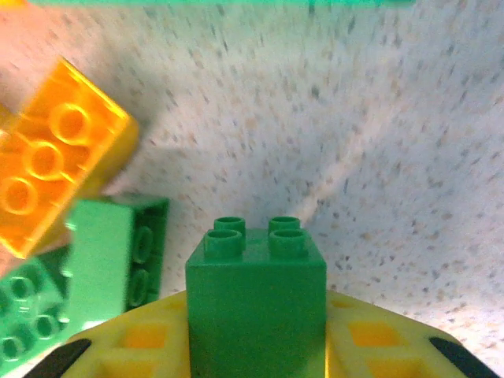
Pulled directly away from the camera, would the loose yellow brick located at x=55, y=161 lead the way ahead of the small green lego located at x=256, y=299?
yes
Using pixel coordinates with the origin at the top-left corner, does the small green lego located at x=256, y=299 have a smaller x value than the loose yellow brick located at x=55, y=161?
no
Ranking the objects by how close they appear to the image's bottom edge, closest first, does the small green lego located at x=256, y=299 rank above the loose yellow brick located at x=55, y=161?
yes
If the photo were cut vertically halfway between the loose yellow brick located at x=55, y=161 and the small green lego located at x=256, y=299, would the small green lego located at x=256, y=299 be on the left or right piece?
right
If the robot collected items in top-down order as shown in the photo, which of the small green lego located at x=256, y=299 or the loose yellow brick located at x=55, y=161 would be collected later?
the small green lego
